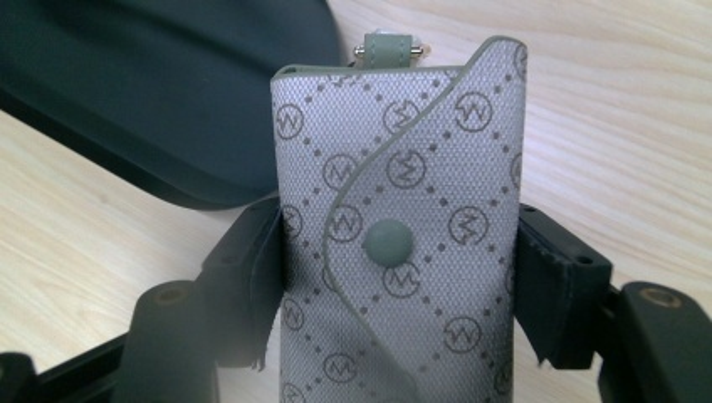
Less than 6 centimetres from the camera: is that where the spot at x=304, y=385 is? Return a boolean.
False

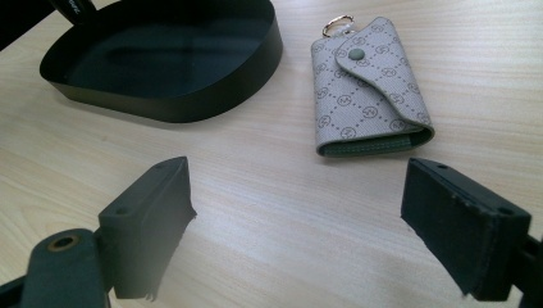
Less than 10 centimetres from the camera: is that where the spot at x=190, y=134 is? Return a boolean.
False

